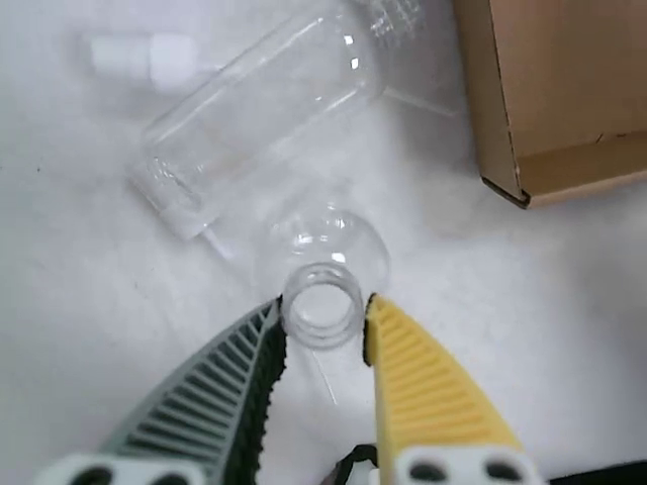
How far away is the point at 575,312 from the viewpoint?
0.222 m

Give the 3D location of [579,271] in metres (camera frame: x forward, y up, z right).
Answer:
(0.214, -0.015, 0.123)

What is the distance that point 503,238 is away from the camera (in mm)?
209

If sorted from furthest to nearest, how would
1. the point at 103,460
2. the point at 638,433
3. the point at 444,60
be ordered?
the point at 638,433
the point at 444,60
the point at 103,460

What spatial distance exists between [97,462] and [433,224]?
0.165 meters

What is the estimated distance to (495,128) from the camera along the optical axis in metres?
0.166

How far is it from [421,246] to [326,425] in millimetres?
111

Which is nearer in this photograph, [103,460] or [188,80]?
[103,460]

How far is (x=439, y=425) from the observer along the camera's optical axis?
3.39 inches

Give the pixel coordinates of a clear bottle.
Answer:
(334, 244)

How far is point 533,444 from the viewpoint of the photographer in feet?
0.824

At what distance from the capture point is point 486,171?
189mm

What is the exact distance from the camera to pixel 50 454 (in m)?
0.258

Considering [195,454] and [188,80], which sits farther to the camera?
[188,80]

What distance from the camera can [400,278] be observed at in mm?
216

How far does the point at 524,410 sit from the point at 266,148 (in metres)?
0.191

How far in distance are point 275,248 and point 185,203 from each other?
0.146 feet

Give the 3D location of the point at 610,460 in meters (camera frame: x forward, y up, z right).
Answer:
(0.256, -0.124, 0.166)
